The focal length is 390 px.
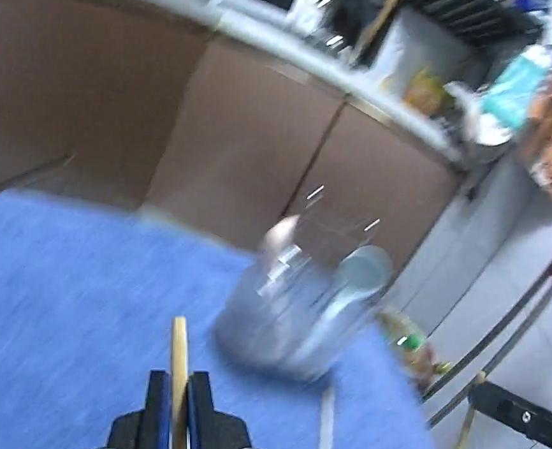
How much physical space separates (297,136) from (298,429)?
3.175ft

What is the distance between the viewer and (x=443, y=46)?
1489mm

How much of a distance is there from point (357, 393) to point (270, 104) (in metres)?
0.929

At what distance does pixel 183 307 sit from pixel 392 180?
94.9cm

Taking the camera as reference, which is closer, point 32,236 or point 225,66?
point 32,236

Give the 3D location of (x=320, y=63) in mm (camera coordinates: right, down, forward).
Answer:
(151, -476, 1094)

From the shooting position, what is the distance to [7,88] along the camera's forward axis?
39.5 cm

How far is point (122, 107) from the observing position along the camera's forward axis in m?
0.775

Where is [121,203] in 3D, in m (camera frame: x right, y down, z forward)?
(-0.451, -0.068, 1.089)

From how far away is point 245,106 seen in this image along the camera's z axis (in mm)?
1173

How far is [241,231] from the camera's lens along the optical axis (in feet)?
4.349

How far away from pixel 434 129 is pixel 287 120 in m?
0.454

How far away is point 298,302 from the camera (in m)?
0.352

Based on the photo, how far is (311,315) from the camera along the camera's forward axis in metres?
0.359

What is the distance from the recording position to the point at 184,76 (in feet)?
3.502

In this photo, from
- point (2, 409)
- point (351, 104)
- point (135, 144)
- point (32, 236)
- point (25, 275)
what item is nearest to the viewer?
point (2, 409)

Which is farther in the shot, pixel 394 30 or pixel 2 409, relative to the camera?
pixel 394 30

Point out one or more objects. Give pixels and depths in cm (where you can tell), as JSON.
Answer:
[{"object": "blue towel", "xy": [32, 322], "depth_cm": 27.8}, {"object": "clear utensil holder", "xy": [287, 315]}, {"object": "pale blue spoon", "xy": [363, 268], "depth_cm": 39.3}, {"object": "pinkish spoon", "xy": [280, 233], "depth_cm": 34.6}]
